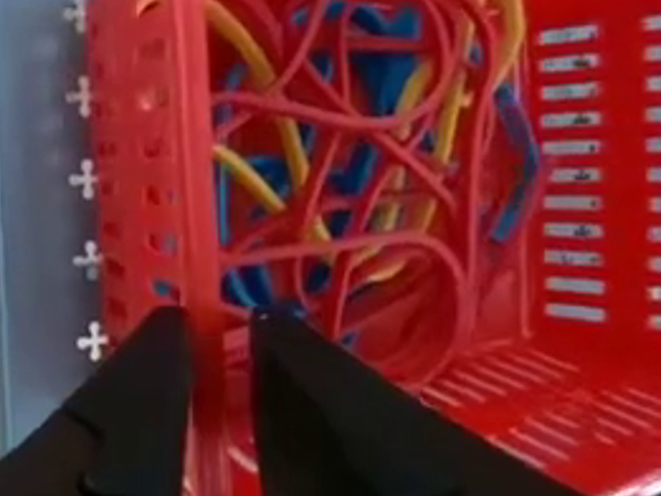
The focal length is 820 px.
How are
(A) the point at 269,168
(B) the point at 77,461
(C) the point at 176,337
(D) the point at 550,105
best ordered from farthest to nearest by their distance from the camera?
(D) the point at 550,105, (A) the point at 269,168, (C) the point at 176,337, (B) the point at 77,461

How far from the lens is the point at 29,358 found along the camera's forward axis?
0.151 metres

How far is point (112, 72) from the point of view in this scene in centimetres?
14.0

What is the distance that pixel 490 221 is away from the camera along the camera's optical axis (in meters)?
0.228

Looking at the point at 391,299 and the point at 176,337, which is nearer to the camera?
the point at 176,337

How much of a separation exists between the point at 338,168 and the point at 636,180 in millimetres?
78

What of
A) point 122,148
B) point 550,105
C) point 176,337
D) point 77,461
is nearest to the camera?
point 77,461

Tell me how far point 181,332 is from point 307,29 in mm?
95

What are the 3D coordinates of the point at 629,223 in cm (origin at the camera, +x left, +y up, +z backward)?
(-7.2, 0.7, -22.6)

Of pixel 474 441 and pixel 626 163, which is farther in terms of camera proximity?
pixel 626 163

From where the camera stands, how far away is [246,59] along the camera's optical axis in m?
0.161

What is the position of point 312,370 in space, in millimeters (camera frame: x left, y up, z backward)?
(2, -12, -87)

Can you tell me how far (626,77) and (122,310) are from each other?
139 mm

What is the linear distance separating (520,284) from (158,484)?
0.612 feet

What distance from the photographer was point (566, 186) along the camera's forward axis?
0.233 meters

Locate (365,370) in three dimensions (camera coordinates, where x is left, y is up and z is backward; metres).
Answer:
(-0.003, -0.012, -0.087)

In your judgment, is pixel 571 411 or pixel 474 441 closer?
pixel 474 441

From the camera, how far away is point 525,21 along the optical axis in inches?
8.58

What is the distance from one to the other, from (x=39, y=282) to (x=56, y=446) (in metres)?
0.093

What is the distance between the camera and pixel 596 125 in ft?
0.736

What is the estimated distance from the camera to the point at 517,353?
0.775ft

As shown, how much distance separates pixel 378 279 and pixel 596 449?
5.7cm

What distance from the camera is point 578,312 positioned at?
0.770 ft
